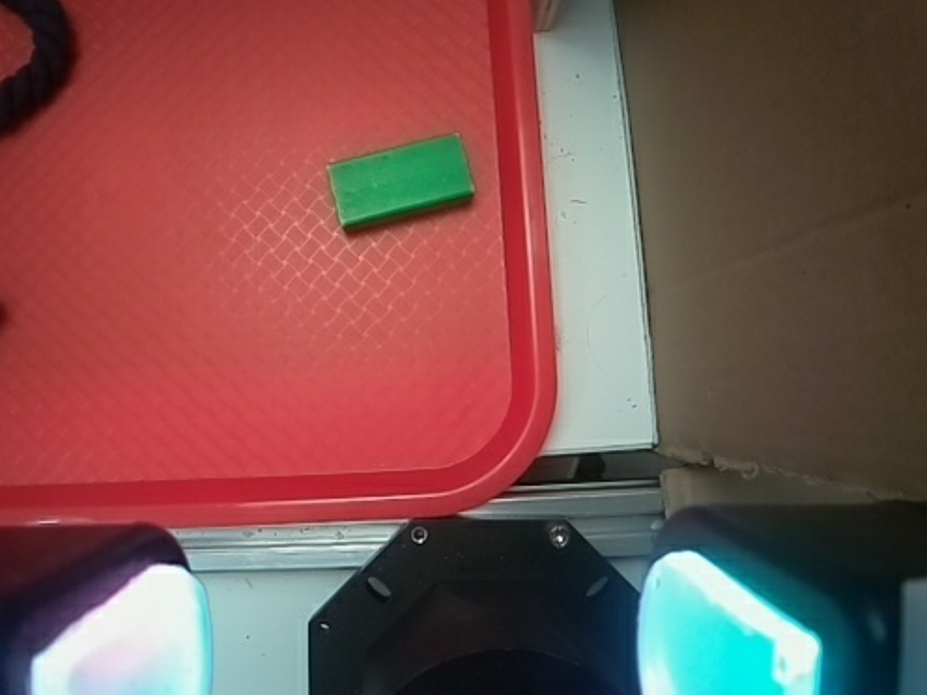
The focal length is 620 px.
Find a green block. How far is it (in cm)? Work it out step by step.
Position in the image: (399, 182)
Endpoints: (332, 199), (468, 165)
Size in the image = √((468 - 332)² + (199 - 165)²) = 140 px
Physical size ≈ 6.4 cm
Depth = focal length · physical size / size in the image = 620 · 6.4 / 140 = 28.3 cm
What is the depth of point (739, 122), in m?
0.206
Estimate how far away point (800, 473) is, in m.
0.189
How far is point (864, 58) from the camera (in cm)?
14.8
